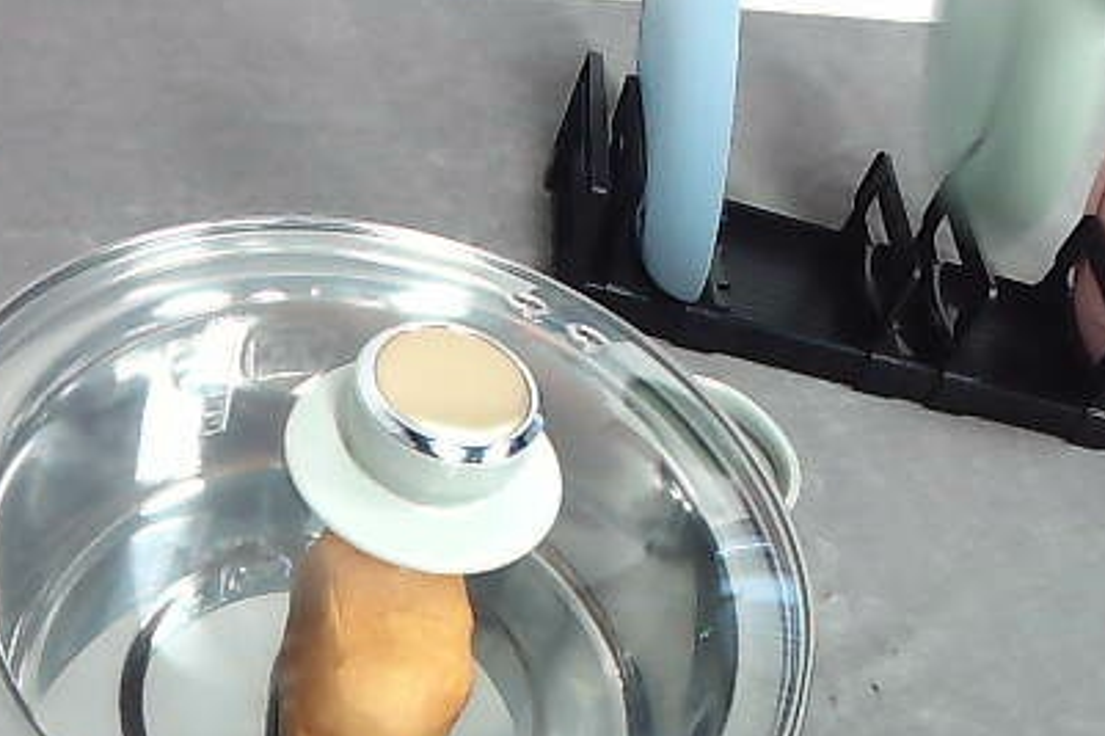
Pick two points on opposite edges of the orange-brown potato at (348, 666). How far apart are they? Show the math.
Real span ≈ 5.8 cm
Endpoints: (282, 652), (470, 693)
Apparent span = sqrt((470 - 282)^2 + (693 - 652)^2) = 192 px
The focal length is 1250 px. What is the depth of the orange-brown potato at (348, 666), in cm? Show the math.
Depth = focal length * real span / apparent span = 1250 * 5.8 / 192 = 37.8 cm
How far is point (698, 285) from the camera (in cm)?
60.6
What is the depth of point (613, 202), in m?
0.604
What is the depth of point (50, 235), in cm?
56.2
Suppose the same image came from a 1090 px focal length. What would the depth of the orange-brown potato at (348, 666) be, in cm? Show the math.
Depth = focal length * real span / apparent span = 1090 * 5.8 / 192 = 32.9 cm
